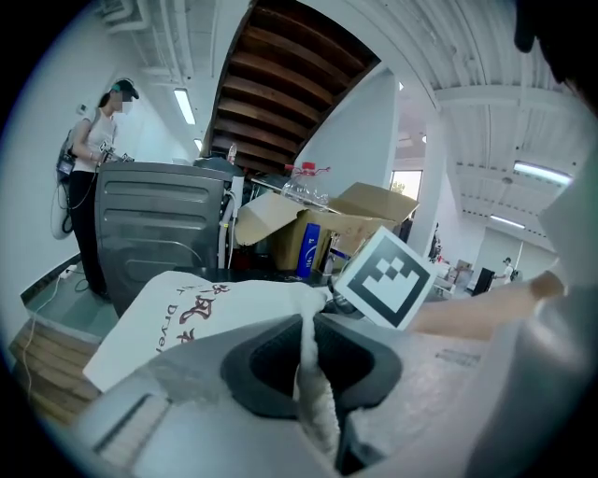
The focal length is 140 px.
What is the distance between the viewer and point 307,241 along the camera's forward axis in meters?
0.44

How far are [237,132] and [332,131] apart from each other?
1146mm

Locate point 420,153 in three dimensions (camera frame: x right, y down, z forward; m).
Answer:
(3.073, -2.321, 2.689)

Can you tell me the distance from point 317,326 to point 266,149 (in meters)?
2.26

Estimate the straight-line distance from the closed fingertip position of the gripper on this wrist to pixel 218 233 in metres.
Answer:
0.47

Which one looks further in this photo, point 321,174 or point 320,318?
point 321,174

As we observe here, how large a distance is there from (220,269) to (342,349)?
16.25 inches

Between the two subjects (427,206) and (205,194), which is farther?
(427,206)

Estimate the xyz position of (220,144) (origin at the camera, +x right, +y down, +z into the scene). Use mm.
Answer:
(-1103, -1311, 1505)

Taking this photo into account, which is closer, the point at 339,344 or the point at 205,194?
the point at 339,344

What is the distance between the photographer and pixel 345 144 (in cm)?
122.1

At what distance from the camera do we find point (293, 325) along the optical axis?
0.304 feet

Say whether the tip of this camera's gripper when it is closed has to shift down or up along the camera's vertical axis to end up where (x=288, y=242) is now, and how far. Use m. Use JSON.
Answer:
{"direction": "up", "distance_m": 0.052}

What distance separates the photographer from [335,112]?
1.32 meters

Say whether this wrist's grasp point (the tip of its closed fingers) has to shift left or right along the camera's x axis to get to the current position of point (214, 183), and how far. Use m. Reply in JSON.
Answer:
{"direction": "left", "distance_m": 0.302}

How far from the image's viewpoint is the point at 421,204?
1.30 m

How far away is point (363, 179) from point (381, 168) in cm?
18.0

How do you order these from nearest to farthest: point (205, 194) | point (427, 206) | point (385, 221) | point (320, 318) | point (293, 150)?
point (320, 318), point (205, 194), point (385, 221), point (427, 206), point (293, 150)

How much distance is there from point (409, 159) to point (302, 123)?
3.37m

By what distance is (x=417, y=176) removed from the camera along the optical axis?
3.12 meters

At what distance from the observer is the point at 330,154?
140.3cm

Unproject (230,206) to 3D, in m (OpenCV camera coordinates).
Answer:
(-0.274, -0.134, 0.492)

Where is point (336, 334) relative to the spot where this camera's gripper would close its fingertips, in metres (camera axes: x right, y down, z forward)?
(0.013, 0.004, -0.033)

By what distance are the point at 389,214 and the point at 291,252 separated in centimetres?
62.2

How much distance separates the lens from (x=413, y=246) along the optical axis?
1363 mm

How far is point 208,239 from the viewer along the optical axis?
44.7 cm

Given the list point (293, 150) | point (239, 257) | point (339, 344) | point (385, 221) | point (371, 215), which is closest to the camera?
point (339, 344)
